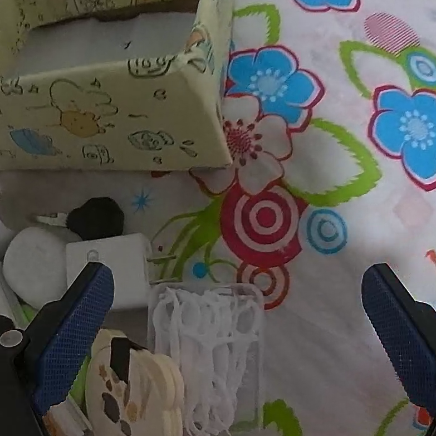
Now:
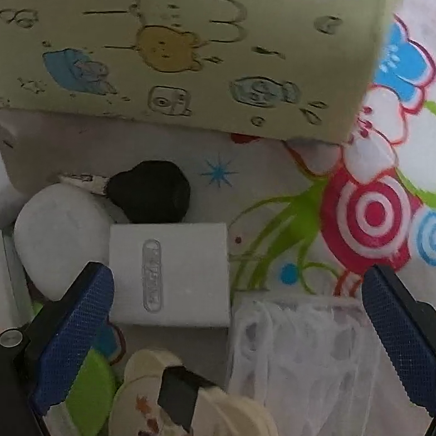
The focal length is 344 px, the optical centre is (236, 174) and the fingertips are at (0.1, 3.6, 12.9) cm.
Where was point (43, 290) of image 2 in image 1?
[29, 302]
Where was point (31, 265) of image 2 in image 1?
[18, 286]
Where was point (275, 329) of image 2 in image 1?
[182, 308]
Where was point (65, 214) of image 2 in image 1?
[38, 242]
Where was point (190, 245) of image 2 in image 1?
[117, 251]
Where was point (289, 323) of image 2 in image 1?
[191, 303]
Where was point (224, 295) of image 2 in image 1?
[143, 285]
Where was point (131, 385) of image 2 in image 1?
[95, 357]
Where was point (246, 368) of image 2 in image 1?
[166, 338]
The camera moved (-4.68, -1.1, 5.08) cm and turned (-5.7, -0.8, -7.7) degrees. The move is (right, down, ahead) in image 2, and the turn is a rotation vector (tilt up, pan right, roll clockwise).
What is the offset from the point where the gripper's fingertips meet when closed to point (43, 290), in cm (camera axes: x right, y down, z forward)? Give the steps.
Match in image 1: (29, 302)
Lens distortion: too large to triangulate
Depth: about 12.2 cm
Right of the camera: about -8.1 cm
Down from the camera: about 4.9 cm
Offset = (right, down, depth) - fingertips = (-8.1, 4.9, 12.2) - (0.1, 3.6, 12.9) = (-8.2, 1.3, -0.7) cm
Between the fingers? no
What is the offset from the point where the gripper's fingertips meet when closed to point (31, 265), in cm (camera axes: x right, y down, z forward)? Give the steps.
Match in image 1: (18, 286)
Lens distortion: too large to triangulate
Depth: about 12.4 cm
Right of the camera: about -8.8 cm
Down from the camera: about 3.9 cm
Offset = (right, down, depth) - fingertips = (-8.8, 3.9, 12.4) - (0.1, 3.6, 12.9) = (-8.9, 0.3, -0.5) cm
Between the fingers? no
